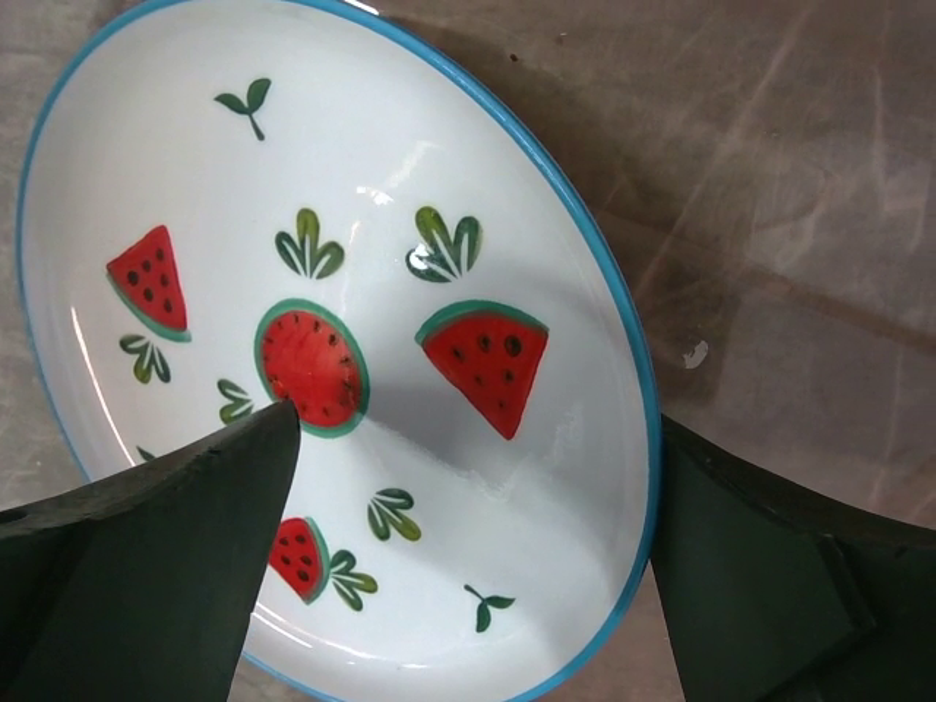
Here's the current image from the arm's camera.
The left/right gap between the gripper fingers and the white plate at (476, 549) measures 0.5 centimetres to the right.
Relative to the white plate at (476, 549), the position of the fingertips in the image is higher.
